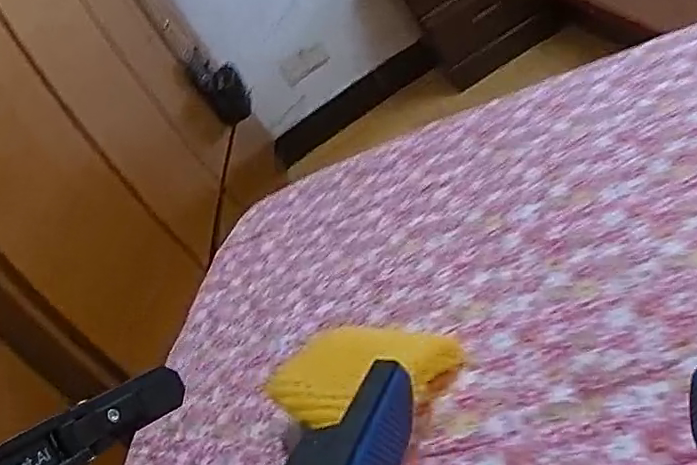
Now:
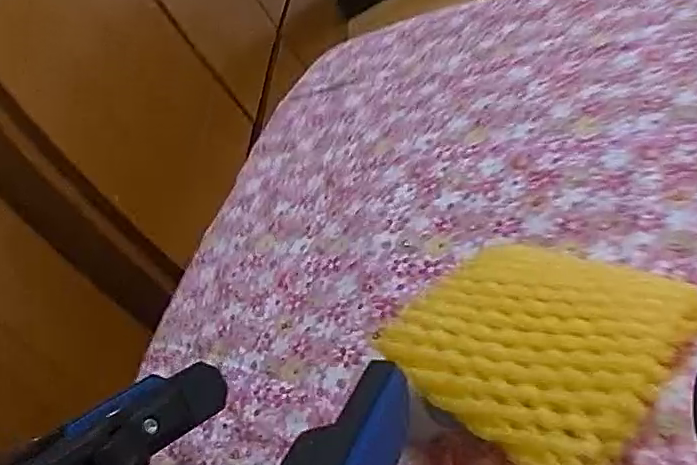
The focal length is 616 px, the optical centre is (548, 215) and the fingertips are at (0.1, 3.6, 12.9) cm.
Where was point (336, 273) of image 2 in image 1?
[258, 366]
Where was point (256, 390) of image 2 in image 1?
[208, 449]
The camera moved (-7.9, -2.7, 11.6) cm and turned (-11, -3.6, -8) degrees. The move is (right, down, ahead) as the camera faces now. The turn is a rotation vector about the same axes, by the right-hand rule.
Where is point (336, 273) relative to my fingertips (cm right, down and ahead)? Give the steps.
Same point in image 1: (258, 366)
Lens distortion: too large to triangulate
Depth ~ 28.0 cm
Right of the camera ~ -10.1 cm
Down from the camera ~ 2.8 cm
From the fingertips = (right, down, depth) - fingertips = (-10.1, 2.8, 28.0) - (0.1, 3.6, 12.9) = (-10.2, -0.8, 15.1) cm
Between the fingers? no
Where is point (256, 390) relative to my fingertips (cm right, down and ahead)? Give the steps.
Same point in image 1: (208, 449)
Lens distortion: too large to triangulate
Depth ~ 24.9 cm
Right of the camera ~ -13.3 cm
Down from the camera ~ 7.9 cm
From the fingertips = (right, down, depth) - fingertips = (-13.3, 7.9, 24.9) - (0.1, 3.6, 12.9) = (-13.4, 4.3, 12.0) cm
Between the fingers? no
